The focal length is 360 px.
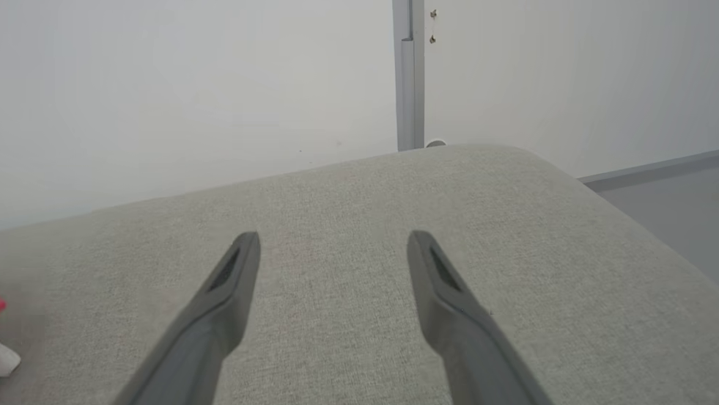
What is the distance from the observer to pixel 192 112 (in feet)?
1.68

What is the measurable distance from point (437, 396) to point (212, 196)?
304 mm

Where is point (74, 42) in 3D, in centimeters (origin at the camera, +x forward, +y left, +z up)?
(42.2, 37.0, 20.8)

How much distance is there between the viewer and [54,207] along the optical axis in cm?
52.6

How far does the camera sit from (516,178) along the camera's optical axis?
0.39 m

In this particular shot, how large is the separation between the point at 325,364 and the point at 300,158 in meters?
0.42

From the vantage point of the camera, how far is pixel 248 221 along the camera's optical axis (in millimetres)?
344

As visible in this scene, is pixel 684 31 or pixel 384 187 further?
pixel 684 31

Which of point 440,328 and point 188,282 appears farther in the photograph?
point 188,282

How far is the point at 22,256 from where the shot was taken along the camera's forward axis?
1.080ft

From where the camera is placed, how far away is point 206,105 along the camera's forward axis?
1.676ft

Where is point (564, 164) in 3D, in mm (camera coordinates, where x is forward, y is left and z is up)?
(820, -440, 83)

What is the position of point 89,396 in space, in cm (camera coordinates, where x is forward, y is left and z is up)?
(20.9, 16.2, -11.8)

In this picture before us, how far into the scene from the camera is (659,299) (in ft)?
0.82

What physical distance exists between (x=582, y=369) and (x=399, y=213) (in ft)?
0.56

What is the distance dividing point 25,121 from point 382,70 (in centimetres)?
52.2

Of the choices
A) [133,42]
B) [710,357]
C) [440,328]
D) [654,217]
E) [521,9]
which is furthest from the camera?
[654,217]

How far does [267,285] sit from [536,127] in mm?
672

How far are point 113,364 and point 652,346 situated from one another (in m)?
0.33

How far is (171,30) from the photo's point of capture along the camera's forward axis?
448mm

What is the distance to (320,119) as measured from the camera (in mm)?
570

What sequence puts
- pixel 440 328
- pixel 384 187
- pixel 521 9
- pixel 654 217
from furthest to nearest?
pixel 654 217
pixel 521 9
pixel 384 187
pixel 440 328

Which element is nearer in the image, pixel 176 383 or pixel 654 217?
pixel 176 383
